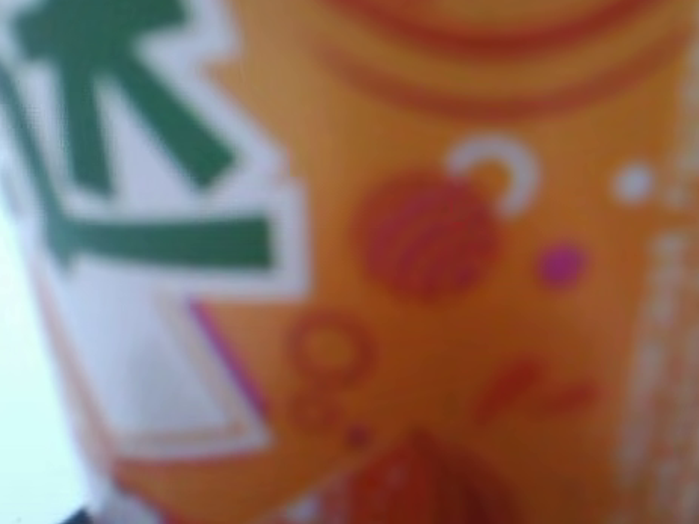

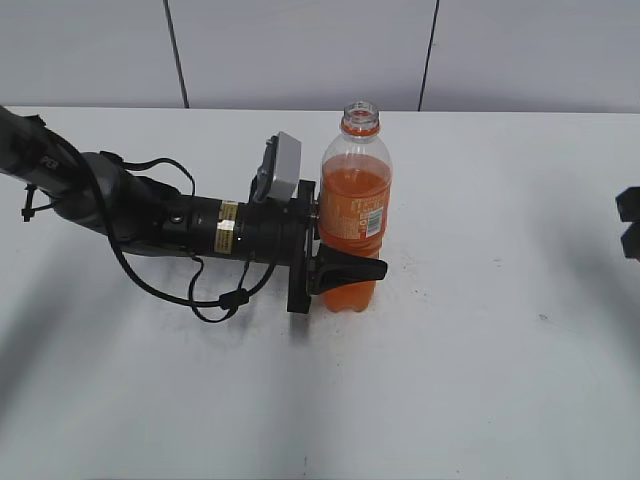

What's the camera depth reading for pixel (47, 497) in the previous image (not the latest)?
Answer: The depth of pixel (47, 497) in the previous image (not the latest) is 0.185 m.
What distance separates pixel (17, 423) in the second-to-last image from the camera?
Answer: From where the picture was taken, pixel (17, 423) in the second-to-last image is about 0.206 m away.
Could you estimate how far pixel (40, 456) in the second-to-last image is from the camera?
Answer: From the lens, pixel (40, 456) in the second-to-last image is about 0.196 m away.
